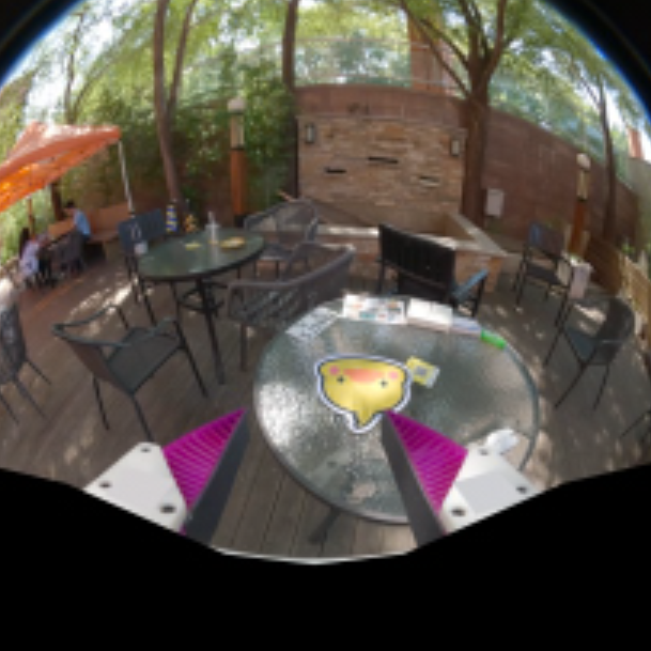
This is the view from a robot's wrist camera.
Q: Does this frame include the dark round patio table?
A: Yes
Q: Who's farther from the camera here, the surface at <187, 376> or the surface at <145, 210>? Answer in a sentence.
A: I think the surface at <145, 210>.
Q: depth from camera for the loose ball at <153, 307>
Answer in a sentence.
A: I can't see the loose ball here.
